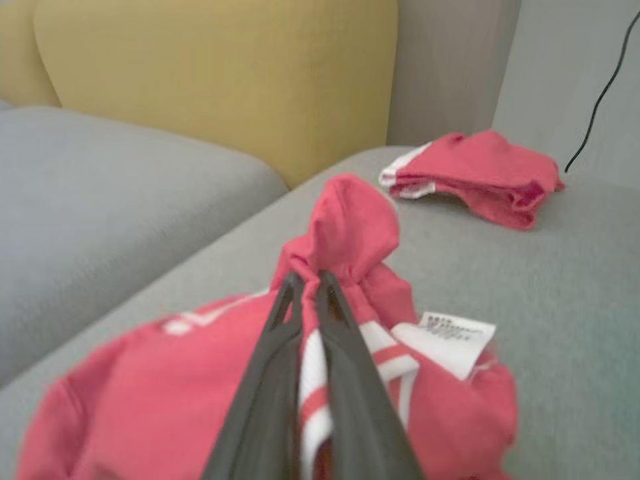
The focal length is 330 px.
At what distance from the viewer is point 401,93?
2.449 feet

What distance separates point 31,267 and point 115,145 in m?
0.35

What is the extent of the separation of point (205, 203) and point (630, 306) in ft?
1.52

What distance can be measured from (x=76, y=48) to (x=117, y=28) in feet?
0.87

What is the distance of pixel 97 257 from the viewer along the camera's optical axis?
364mm

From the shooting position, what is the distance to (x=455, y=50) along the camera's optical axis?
2.172 ft

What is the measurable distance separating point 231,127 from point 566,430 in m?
0.66

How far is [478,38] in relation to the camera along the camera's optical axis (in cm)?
63.5

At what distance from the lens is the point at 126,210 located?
0.42 meters

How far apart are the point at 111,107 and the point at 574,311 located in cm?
110.1

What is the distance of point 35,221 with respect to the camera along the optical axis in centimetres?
38.9

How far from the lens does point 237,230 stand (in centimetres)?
35.6

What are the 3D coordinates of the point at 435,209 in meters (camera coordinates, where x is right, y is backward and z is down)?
(0.119, -0.342, -0.032)

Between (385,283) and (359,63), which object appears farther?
(359,63)

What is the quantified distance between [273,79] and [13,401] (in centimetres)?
53.2

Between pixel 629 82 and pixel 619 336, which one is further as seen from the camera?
pixel 629 82

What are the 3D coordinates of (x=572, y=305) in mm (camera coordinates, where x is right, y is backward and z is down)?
(179, -230, 46)

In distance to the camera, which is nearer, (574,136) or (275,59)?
(275,59)

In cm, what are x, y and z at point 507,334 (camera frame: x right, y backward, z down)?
(12.0, -20.8, 6.0)

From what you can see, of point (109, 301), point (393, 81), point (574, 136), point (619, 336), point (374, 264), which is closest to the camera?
point (374, 264)

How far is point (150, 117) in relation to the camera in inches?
31.67

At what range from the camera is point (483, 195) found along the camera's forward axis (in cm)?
30.9

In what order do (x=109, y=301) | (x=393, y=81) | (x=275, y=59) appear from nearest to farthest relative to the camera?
(x=109, y=301)
(x=275, y=59)
(x=393, y=81)
